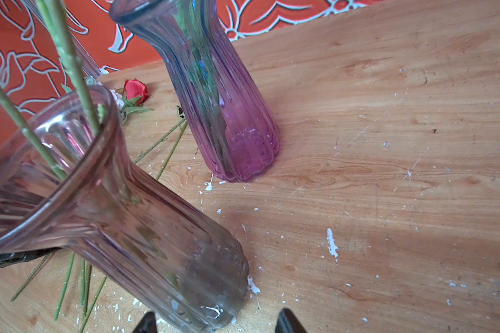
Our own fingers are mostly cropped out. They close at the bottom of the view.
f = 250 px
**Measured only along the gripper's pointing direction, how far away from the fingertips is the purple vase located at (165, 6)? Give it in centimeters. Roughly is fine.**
15 cm.

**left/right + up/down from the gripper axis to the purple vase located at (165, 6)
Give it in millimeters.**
40 mm to the left; 113 mm up.

